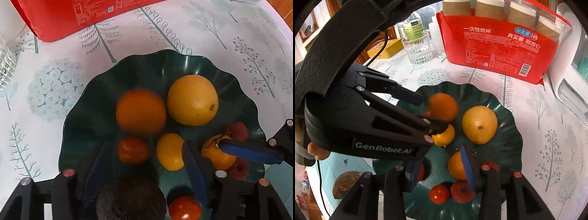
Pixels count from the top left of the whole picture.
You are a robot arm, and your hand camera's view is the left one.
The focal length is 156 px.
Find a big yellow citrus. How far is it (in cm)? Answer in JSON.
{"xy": [192, 100], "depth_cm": 13.5}
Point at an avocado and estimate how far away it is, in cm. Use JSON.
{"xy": [131, 209], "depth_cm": 9.4}
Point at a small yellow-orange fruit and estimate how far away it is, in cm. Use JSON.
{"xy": [171, 151], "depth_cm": 13.3}
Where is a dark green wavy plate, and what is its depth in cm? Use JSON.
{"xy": [232, 94], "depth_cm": 17.6}
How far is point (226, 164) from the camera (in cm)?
13.4
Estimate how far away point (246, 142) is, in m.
0.10
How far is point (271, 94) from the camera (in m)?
0.21
